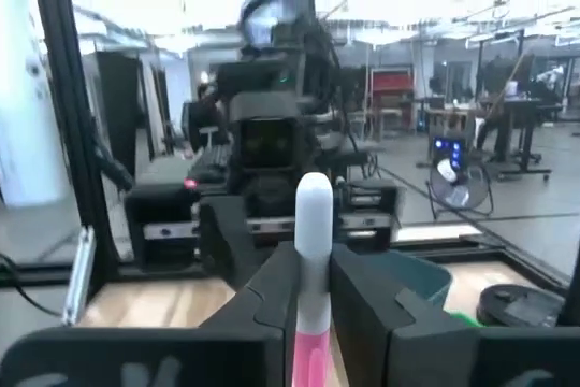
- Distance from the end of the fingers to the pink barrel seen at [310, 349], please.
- About 2.8 cm straight-line.
